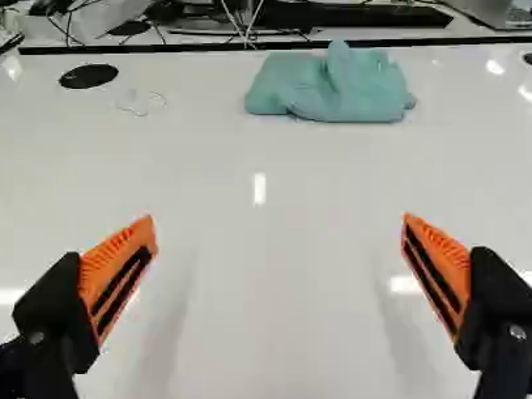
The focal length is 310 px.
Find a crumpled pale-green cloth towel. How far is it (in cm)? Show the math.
Position in the image: (332, 88)
Edge pixels: (253, 79), (407, 84)
Span in pixels = √((407 - 253)² + (84 - 79)²) = 154 px
True span ≈ 23.9 cm
Depth = focal length × true span / span in pixels = 310 × 23.9 / 154 = 48.1 cm
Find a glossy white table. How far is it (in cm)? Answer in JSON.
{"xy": [252, 352], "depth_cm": 19.6}
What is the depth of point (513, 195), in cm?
31.4
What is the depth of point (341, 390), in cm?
18.1
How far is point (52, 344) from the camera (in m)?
0.10
